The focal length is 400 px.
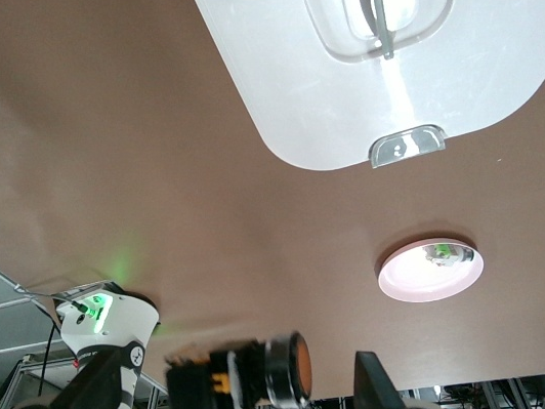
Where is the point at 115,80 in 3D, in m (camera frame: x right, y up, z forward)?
(-0.188, 0.148, 0.475)

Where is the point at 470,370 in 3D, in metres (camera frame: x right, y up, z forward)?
(0.545, -0.457, 1.077)

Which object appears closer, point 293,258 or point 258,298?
point 293,258

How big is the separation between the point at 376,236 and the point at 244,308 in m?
0.33

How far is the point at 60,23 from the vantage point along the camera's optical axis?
429 millimetres

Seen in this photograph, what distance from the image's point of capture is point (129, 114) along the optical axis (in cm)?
50.8

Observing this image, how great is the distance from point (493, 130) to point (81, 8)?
514 millimetres

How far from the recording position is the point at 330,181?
23.22 inches

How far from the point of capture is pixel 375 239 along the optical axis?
68.2cm

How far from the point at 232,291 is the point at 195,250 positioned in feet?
0.47

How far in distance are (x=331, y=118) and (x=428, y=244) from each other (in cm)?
41.8

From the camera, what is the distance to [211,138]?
0.54 metres

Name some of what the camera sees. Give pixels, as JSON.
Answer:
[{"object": "switch", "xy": [283, 369]}]

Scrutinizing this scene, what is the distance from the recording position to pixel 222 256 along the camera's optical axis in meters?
0.72

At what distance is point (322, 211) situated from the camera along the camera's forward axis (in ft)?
2.08

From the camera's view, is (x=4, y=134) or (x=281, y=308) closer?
(x=4, y=134)

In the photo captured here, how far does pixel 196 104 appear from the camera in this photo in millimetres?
499

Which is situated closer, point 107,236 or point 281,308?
point 107,236
